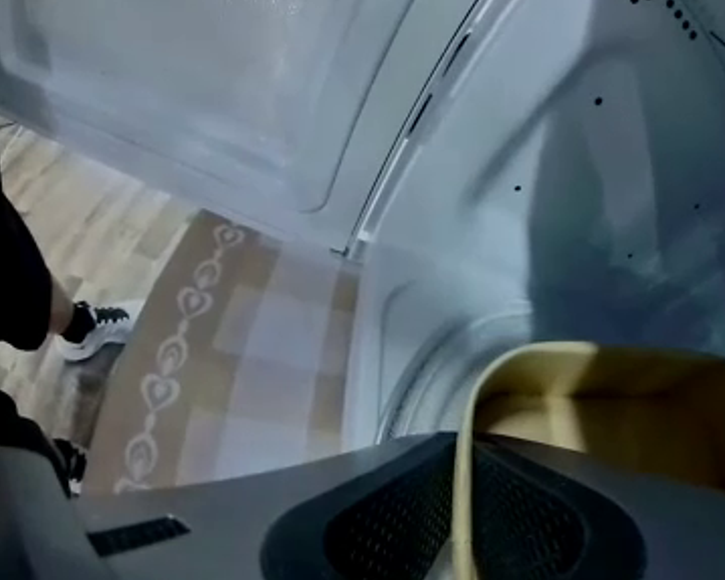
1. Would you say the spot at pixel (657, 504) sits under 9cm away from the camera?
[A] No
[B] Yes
B
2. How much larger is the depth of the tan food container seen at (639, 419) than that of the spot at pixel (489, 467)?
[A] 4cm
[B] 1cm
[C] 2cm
C
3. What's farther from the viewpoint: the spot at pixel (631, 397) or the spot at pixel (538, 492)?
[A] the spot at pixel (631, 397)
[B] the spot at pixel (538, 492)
A
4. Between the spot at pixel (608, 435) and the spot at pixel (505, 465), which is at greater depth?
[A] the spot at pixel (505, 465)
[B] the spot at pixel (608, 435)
B
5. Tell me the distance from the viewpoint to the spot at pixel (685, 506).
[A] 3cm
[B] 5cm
A
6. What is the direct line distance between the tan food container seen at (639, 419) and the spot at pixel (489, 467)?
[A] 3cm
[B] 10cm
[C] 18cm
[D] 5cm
B
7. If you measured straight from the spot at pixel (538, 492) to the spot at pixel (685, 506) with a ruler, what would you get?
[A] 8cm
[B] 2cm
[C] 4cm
C
